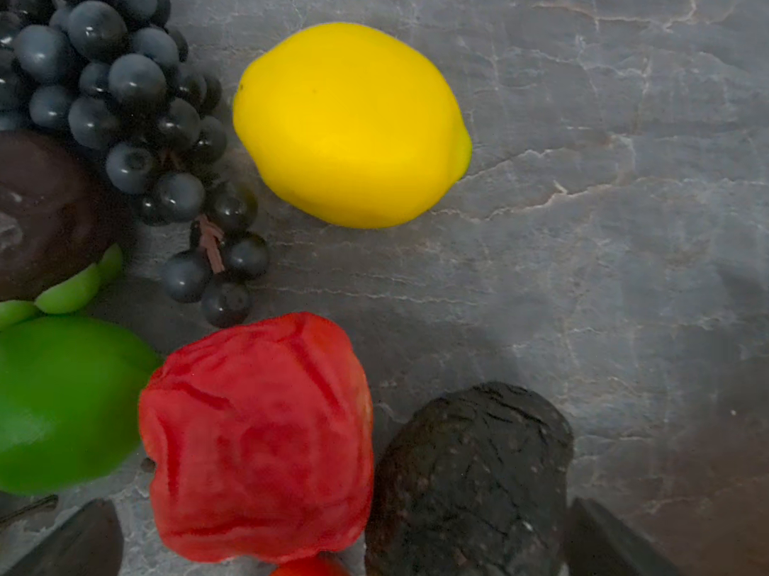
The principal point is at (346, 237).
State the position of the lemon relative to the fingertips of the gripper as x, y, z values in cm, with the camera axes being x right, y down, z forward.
0.3, -8.9, 6.4
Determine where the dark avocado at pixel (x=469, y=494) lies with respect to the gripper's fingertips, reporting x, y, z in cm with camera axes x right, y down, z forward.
3.6, 1.3, 3.8
